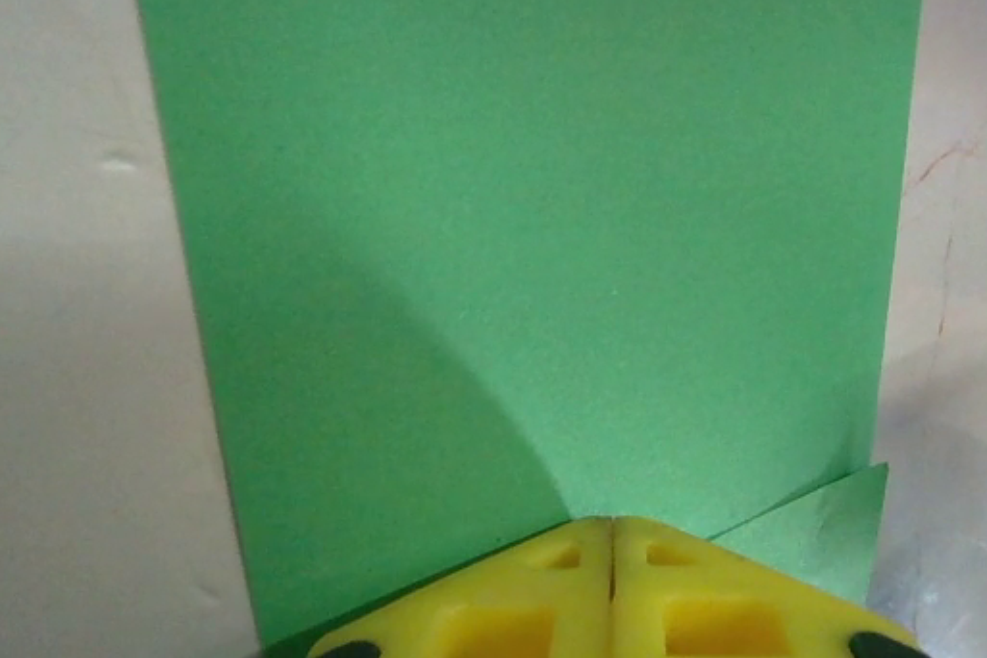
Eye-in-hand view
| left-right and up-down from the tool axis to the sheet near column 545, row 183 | left by 0.7cm, then up by 4.7cm |
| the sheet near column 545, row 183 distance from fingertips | 4.8cm |
